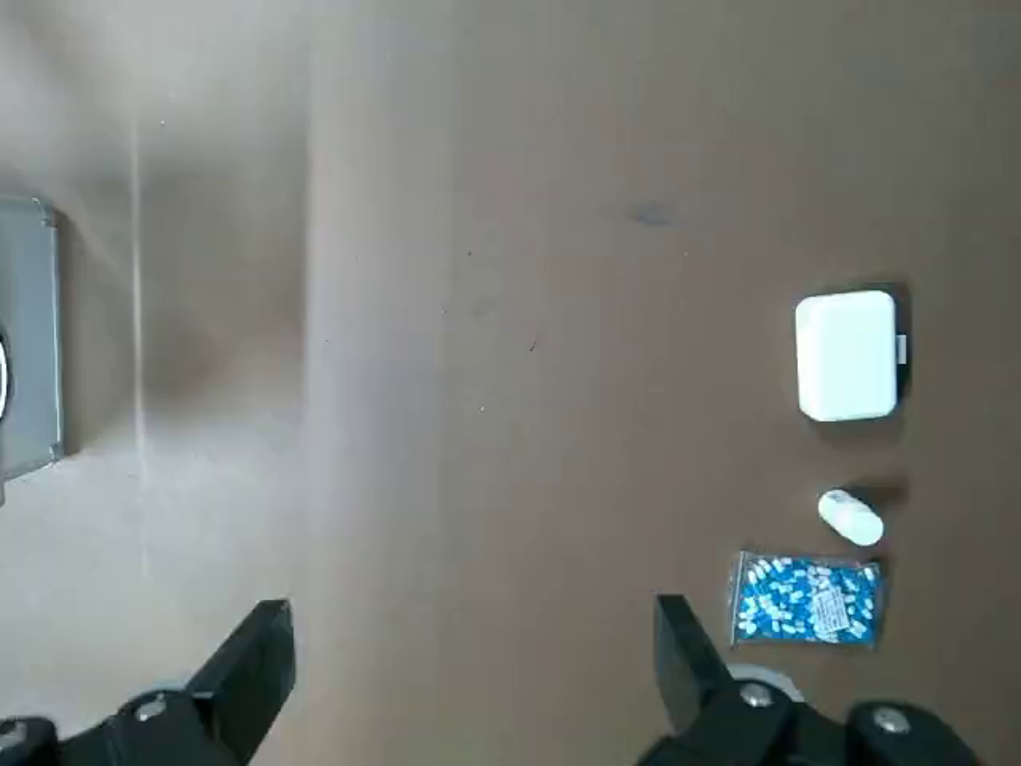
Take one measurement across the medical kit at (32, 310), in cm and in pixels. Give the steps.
True span ≈ 24.3 cm
Edge pixels: (32, 200), (32, 471)
Span in the image = 471 − 200 = 271 px
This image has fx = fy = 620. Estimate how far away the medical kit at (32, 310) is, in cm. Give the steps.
Depth = focal length × true span / span in the image = 620 × 24.3 / 271 = 55.6 cm
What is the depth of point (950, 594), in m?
0.578
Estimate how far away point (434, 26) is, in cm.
52.5
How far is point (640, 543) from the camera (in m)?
0.585
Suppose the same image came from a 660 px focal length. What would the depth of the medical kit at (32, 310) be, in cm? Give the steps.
Depth = focal length × true span / span in the image = 660 × 24.3 / 271 = 59.2 cm
